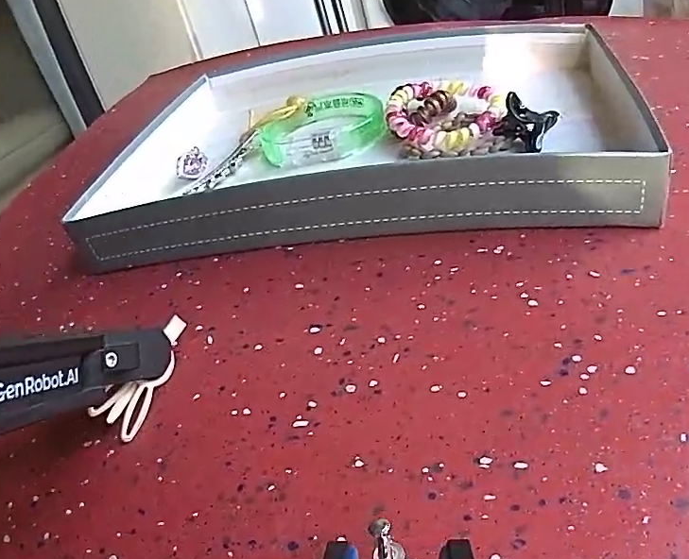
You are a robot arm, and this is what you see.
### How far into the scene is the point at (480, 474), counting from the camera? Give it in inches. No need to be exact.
approximately 6 in

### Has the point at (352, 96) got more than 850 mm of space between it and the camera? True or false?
false

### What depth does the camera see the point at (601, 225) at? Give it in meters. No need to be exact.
approximately 0.23 m

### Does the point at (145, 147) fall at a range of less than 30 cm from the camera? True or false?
false

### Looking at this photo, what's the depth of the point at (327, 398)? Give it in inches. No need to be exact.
approximately 8 in

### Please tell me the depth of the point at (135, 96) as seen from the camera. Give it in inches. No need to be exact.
approximately 24 in

